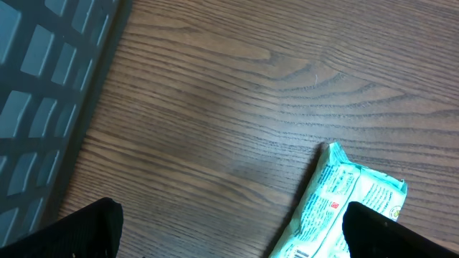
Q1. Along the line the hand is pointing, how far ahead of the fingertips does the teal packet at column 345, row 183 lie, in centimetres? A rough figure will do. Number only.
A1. 8

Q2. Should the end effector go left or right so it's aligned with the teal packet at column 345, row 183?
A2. right

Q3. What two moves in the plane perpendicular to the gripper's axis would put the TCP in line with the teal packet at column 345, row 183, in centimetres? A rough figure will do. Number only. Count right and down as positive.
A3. 9, 5

